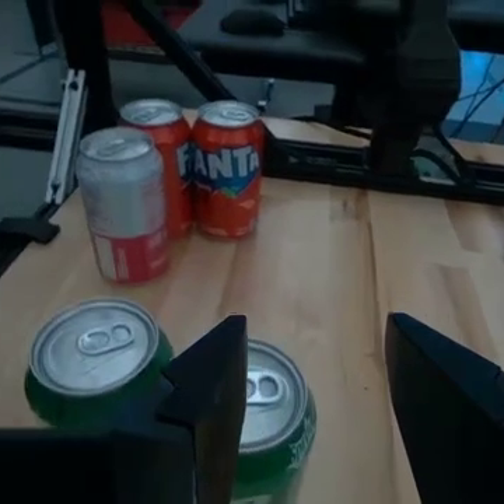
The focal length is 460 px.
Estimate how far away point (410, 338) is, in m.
0.088
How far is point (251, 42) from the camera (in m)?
0.831
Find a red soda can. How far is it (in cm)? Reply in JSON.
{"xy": [154, 116], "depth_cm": 39.4}
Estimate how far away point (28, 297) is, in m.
0.388
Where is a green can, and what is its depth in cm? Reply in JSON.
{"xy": [101, 349], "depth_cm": 19.7}
